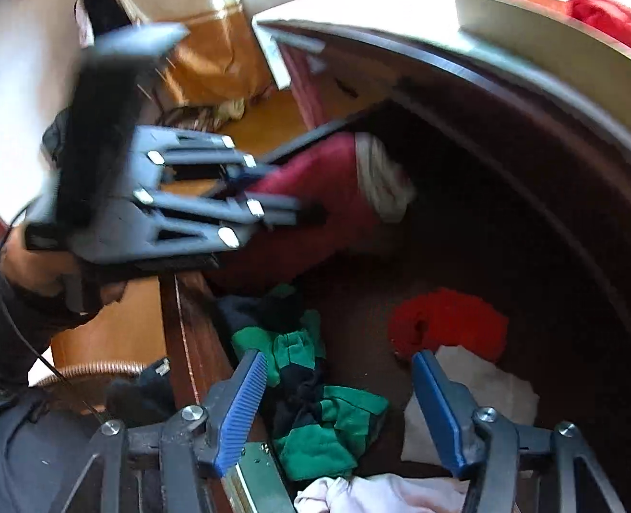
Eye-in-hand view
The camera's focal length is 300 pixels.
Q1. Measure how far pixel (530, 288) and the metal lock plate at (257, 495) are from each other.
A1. 21.3 cm

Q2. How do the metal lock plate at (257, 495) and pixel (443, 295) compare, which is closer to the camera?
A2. the metal lock plate at (257, 495)

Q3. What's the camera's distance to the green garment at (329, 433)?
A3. 13.7 cm

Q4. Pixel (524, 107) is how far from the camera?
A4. 8.0 cm

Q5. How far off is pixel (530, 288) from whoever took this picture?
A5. 16.9 cm

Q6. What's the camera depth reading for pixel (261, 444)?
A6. 13.1 cm

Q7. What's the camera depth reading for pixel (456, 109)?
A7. 12.5 cm

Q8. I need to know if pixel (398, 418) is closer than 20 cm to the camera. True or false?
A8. true

